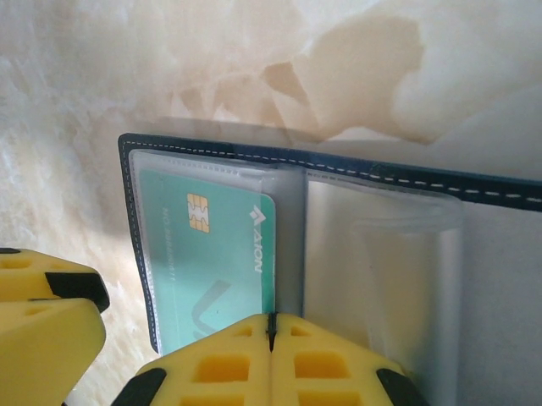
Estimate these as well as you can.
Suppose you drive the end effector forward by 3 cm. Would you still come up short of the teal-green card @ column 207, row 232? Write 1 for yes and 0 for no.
0
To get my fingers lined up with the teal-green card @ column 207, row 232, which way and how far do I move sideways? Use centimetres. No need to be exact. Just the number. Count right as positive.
-2
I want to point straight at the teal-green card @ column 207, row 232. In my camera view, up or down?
up
